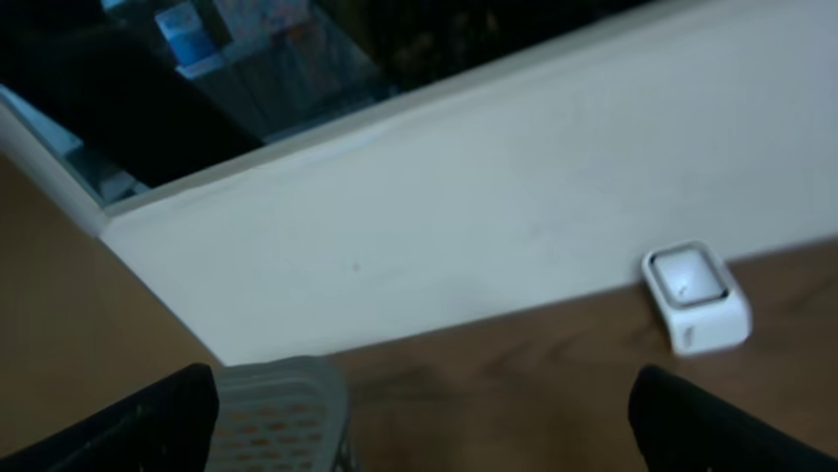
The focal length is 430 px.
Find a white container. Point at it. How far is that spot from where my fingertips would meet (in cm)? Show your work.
Where the fingertips would meet: at (417, 387), depth ~ 9.5 cm
White container: at (697, 293), depth ~ 53.3 cm
Ahead = object depth - fingertip depth = 53.3 - 9.5 = 43.8 cm
Right of the fingertips ~ 34.9 cm
Down from the fingertips ~ 3.8 cm
Total distance = sqrt(ahead**2 + right**2 + down**2) = sqrt(43.8**2 + 34.9**2 + 3.8**2) = 56.1 cm
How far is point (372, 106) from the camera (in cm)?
56.1
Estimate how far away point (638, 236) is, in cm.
61.6
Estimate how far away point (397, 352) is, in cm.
73.1
